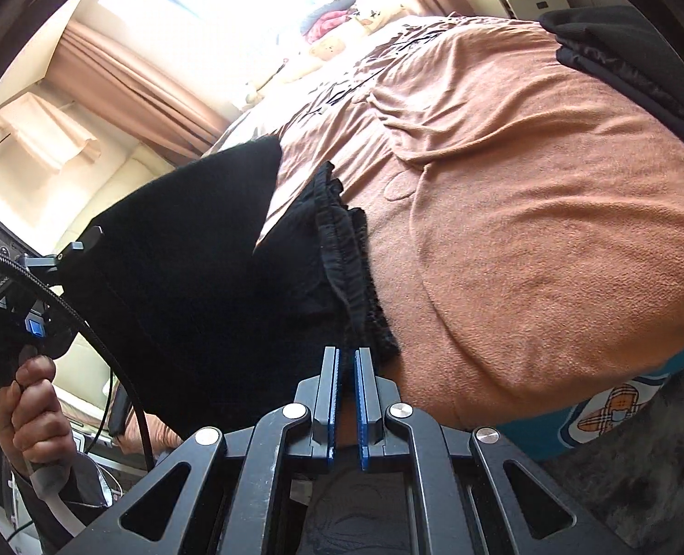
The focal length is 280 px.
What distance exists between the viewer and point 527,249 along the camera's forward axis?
0.170m

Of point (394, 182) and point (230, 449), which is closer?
point (230, 449)

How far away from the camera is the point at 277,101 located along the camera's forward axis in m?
1.302

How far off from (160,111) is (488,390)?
6.466 ft

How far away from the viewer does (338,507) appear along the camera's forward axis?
0.189 metres

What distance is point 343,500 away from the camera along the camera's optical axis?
0.632ft

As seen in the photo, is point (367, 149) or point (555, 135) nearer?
point (555, 135)

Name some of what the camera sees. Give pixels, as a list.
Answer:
- pants [202,277]
- ruffled elastic waistband [344,249]

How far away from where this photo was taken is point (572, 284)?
0.135 meters

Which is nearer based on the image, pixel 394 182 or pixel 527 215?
pixel 527 215

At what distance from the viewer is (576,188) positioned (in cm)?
16.1

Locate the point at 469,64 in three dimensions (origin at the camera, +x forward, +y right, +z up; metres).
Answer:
(0.357, 0.214, 0.367)

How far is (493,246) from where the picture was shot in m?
0.192

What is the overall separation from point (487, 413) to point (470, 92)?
0.413 m

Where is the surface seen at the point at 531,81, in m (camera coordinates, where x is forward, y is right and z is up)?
(0.253, 0.248, 0.264)

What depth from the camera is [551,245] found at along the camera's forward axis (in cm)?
15.9

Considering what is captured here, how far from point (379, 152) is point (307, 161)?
9.09 inches

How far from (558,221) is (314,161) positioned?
0.485 m
